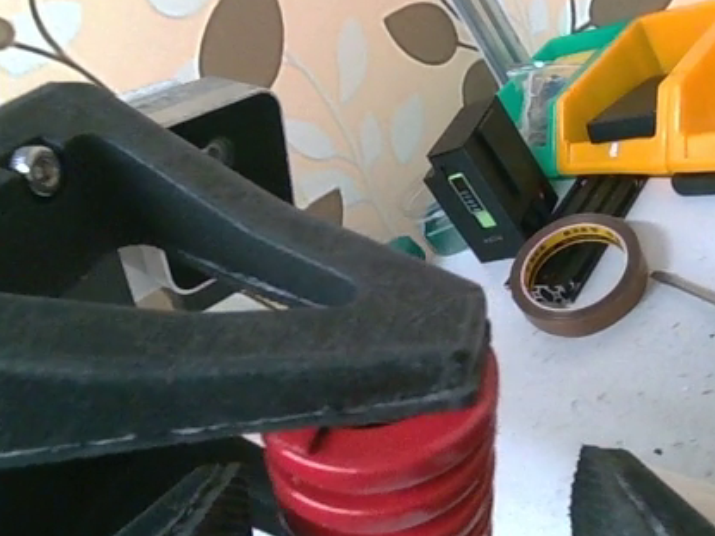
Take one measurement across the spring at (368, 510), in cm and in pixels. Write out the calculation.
Real size: about 2.7 cm
Opposite edges: (278, 510), (491, 510)
Size in pixels = 491 - 278 = 213 px
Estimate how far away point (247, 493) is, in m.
0.081
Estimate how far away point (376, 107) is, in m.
0.722
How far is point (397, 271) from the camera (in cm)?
8.1
